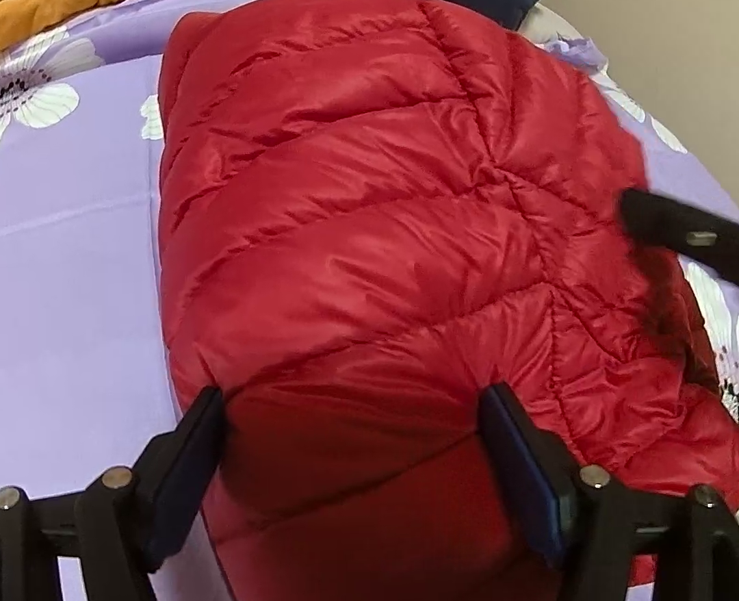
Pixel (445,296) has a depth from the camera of 4.4 in.
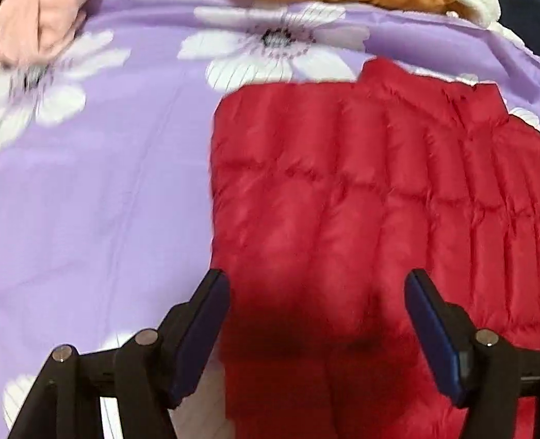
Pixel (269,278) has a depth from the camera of 6.9 in.
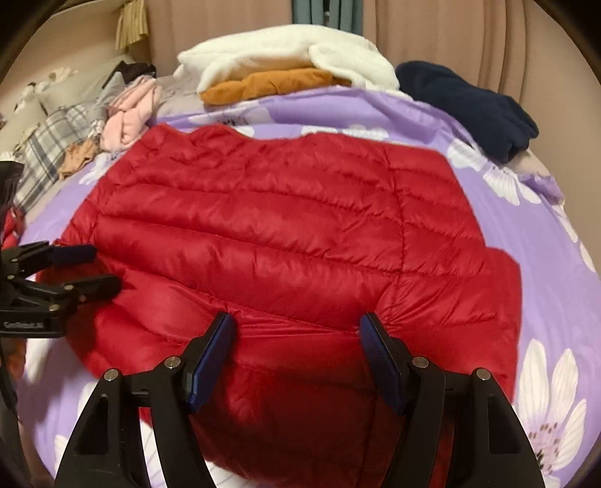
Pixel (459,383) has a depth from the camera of 2.4 in.
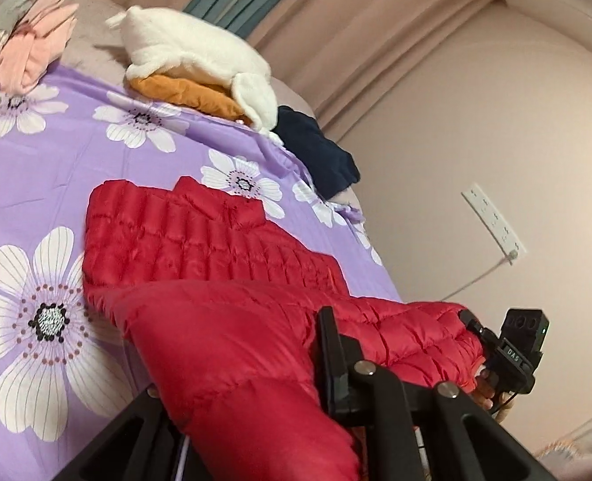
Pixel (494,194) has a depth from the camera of 37.7 in.
